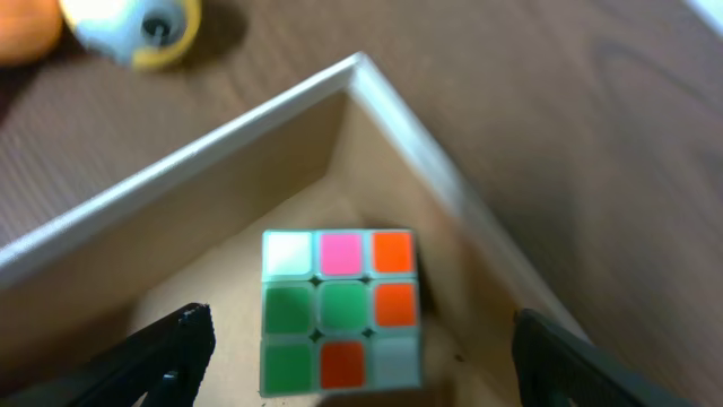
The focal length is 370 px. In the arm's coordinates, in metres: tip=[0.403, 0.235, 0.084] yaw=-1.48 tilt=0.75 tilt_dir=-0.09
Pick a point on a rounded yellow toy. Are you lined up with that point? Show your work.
Rounded yellow toy: at (141, 32)
Spot straight below the gripper: (341, 331)
Offset right in the picture ≈ -0.092 m
Offset up in the picture ≈ 0.127 m
Picture right, in the arm's axes = (cos(yaw), sin(yaw)) = (cos(-1.48), sin(-1.48)) = (0.091, -0.996)
Picture up, in the arm's axes = (-sin(yaw), cos(yaw)) = (0.996, 0.091)
Move = offset right × picture right + offset up × picture up = -0.092 × (0.091, -0.996) + 0.127 × (0.996, 0.091) = (0.118, 0.103) m
New position = tip + move = (0.403, 0.235) + (0.118, 0.103) = (0.521, 0.338) m
Length of the move = √(0.118² + 0.103²) = 0.157 m
Lined up (within 0.02 m)? 0.157 ≥ 0.02, so no
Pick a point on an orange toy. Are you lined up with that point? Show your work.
Orange toy: at (31, 20)
Spot straight below the gripper: (341, 331)
Offset right in the picture ≈ -0.140 m
Offset up in the picture ≈ 0.130 m
Picture right, in the arm's axes = (cos(yaw), sin(yaw)) = (cos(-1.48), sin(-1.48)) = (0.091, -0.996)
Picture up, in the arm's axes = (-sin(yaw), cos(yaw)) = (0.996, 0.091)
Move = offset right × picture right + offset up × picture up = -0.140 × (0.091, -0.996) + 0.130 × (0.996, 0.091) = (0.117, 0.151) m
New position = tip + move = (0.403, 0.235) + (0.117, 0.151) = (0.520, 0.386) m
Length of the move = √(0.117² + 0.151²) = 0.191 m
Lined up (within 0.02 m)? 0.191 ≥ 0.02, so no
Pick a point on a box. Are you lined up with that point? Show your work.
Box: at (189, 248)
Spot straight below the gripper: (341, 331)
Offset right in the picture ≈ -0.063 m
Offset up in the picture ≈ 0.033 m
Picture right, in the arm's axes = (cos(yaw), sin(yaw)) = (cos(-1.48), sin(-1.48)) = (0.091, -0.996)
Picture up, in the arm's axes = (-sin(yaw), cos(yaw)) = (0.996, 0.091)
Move = offset right × picture right + offset up × picture up = -0.063 × (0.091, -0.996) + 0.033 × (0.996, 0.091) = (0.027, 0.066) m
New position = tip + move = (0.403, 0.235) + (0.027, 0.066) = (0.430, 0.301) m
Length of the move = √(0.027² + 0.066²) = 0.071 m
Lined up (within 0.02 m)? 0.071 ≥ 0.02, so no
